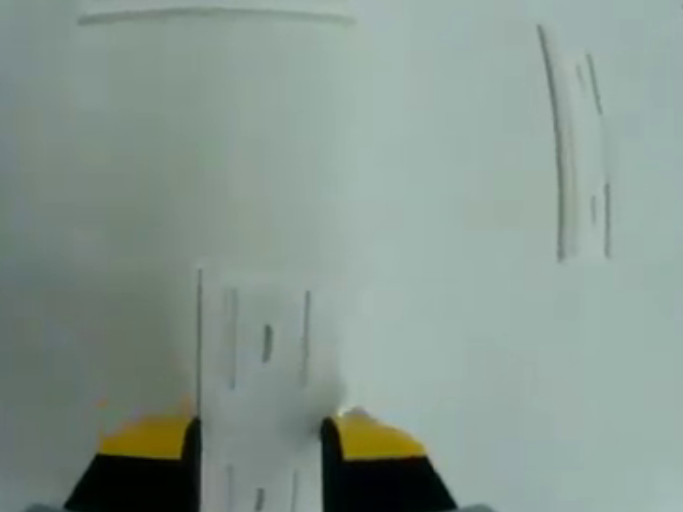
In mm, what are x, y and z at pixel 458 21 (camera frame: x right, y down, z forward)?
(52, -92, 135)

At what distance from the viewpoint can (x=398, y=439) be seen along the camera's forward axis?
9.6cm

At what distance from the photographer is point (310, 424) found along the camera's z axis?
0.125 metres

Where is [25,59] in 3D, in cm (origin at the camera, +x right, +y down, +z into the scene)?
(-11.4, -7.4, 9.8)

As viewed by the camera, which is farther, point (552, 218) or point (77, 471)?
point (552, 218)

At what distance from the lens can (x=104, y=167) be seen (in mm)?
108

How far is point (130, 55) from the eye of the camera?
108 millimetres

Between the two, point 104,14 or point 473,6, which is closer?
point 104,14

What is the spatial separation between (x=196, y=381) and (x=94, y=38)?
0.414ft

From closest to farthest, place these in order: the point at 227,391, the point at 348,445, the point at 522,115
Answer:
the point at 348,445
the point at 227,391
the point at 522,115

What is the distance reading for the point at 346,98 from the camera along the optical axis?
4.91 inches

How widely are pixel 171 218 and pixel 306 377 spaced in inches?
2.63

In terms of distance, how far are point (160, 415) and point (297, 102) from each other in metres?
0.114

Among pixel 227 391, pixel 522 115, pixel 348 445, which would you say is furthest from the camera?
pixel 522 115

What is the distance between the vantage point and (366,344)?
128mm

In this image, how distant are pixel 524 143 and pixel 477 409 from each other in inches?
4.05

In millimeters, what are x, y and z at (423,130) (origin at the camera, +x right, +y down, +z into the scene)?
(30, -43, 131)

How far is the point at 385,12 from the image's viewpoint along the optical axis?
0.419 feet

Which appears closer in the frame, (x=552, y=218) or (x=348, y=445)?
(x=348, y=445)

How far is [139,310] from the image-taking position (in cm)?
11.2

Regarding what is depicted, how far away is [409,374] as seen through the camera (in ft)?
0.433

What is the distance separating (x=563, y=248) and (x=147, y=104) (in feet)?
0.545

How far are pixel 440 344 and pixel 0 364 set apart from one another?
0.159m
